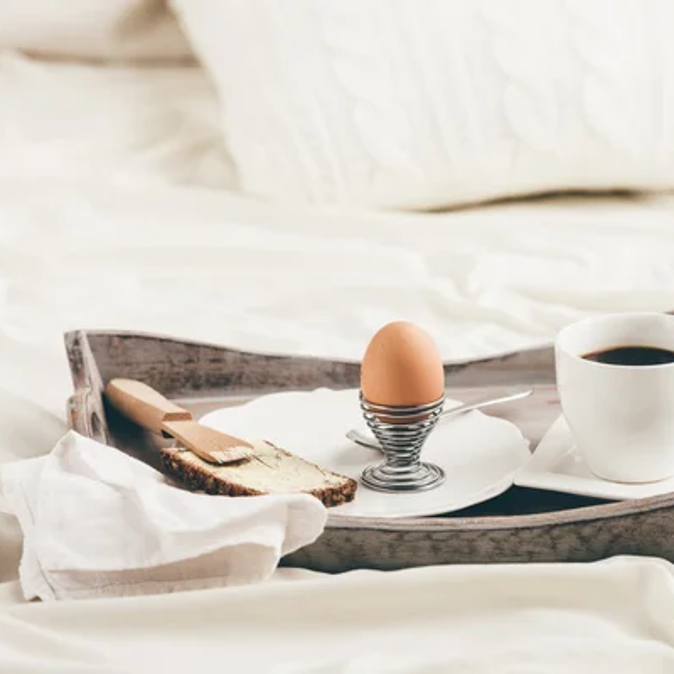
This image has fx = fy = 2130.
viewer distance to the slice of toast located at column 260, row 476 = 1079 mm
the spoon located at column 445, row 415 z distance from camera = 1164 mm
the white cloth napkin located at column 142, row 526 z-depth = 1016 mm
camera range to the surface at column 169, row 504 = 1027 mm
the surface at column 304, row 555 distance from viewpoint = 1034 mm
camera depth of the surface at column 577, row 371 = 1078 mm
